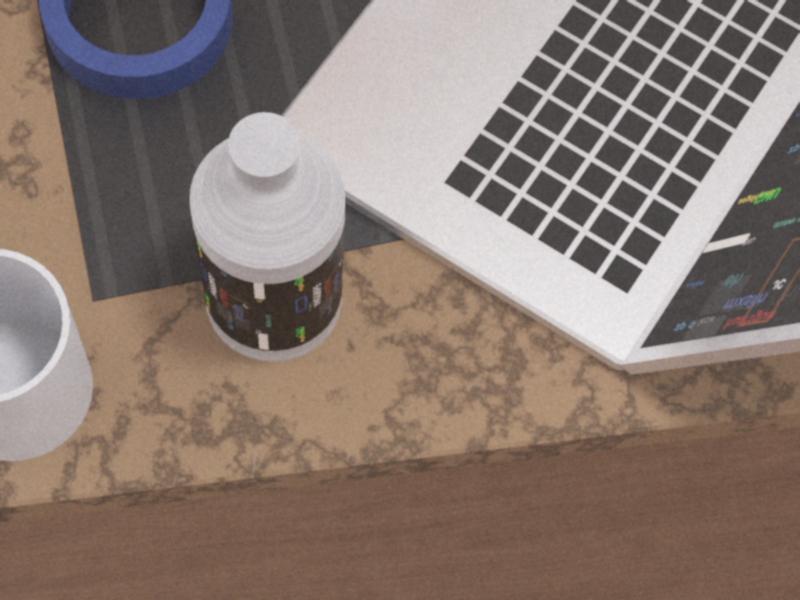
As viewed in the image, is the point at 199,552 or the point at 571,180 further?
the point at 199,552

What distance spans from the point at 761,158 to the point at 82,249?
35.5 cm

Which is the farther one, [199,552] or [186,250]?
[199,552]

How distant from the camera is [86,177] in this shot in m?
0.905

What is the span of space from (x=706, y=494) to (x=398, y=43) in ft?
2.699

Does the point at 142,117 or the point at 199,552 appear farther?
the point at 199,552

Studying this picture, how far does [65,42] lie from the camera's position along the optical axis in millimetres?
907

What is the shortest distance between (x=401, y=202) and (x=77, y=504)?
0.223 metres

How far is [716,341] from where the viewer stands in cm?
79.6

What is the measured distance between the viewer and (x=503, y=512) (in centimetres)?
161.5

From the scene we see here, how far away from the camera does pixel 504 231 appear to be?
890 mm

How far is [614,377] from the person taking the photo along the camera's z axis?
2.877 ft

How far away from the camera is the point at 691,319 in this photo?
834 millimetres

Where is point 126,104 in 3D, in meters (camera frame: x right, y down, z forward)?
(-0.145, -0.104, 0.922)

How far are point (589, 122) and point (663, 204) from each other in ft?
0.196

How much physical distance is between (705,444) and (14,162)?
91.4 cm

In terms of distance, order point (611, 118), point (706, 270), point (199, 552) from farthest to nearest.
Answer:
point (199, 552) → point (611, 118) → point (706, 270)

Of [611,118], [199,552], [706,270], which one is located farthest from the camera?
[199,552]

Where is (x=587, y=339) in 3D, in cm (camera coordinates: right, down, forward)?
(9.4, 2.0, 87.0)

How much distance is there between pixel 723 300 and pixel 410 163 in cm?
18.4

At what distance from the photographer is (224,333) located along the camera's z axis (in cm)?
86.1

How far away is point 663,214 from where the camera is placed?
2.942ft

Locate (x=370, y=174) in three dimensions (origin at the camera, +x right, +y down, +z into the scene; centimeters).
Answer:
(-1.5, -6.5, 89.9)
